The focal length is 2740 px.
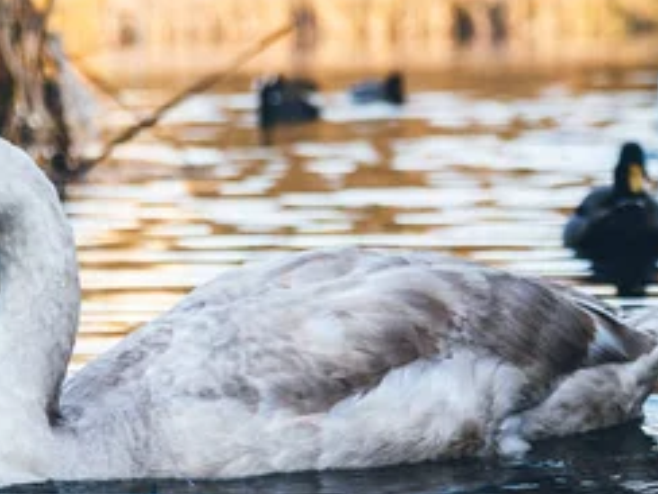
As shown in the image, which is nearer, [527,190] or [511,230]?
[511,230]

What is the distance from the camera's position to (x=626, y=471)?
22.2 ft

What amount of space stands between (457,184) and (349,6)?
3034 centimetres

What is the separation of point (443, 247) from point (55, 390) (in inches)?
228

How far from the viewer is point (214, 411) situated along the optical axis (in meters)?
6.64

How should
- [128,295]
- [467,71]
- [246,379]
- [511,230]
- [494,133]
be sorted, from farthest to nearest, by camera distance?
[467,71], [494,133], [511,230], [128,295], [246,379]

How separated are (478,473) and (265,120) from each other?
1661cm

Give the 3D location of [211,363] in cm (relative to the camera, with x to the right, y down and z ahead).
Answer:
(-29, 28, 670)

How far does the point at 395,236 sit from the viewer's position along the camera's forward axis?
12.9 metres

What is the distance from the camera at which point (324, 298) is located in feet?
22.9

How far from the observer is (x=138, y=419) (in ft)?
21.7

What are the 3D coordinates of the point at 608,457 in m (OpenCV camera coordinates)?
(0.71, 0.53, 7.00)

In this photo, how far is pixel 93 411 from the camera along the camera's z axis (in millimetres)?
6651

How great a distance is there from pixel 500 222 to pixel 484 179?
108 inches

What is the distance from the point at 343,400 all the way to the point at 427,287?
459 millimetres

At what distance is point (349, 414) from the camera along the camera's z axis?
6779mm

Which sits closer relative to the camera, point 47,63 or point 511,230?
point 511,230

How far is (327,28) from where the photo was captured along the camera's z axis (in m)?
46.1

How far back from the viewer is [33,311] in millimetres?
6701

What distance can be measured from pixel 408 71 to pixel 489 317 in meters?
26.2

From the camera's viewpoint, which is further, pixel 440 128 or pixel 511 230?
pixel 440 128

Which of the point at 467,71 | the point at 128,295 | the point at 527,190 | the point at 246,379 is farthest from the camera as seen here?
the point at 467,71

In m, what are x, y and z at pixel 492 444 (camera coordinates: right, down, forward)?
(0.42, 0.51, 7.09)
